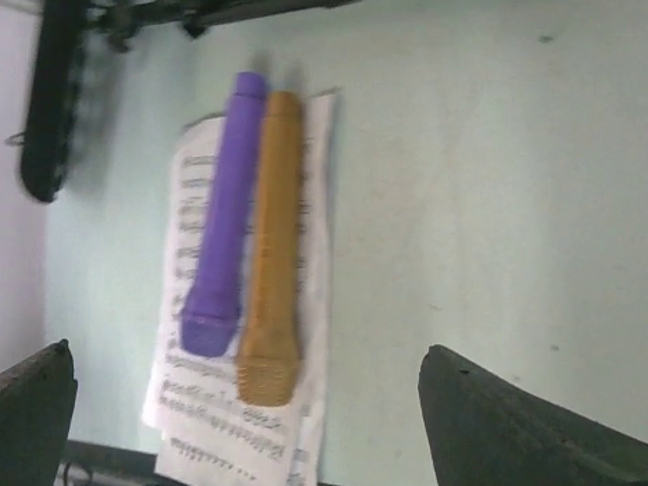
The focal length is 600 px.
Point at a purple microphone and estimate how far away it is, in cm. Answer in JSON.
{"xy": [210, 321], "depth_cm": 47.8}
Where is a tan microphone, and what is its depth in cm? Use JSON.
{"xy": [267, 357], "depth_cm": 42.2}
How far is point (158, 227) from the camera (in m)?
0.626
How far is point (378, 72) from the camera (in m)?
0.405
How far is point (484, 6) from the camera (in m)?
0.346
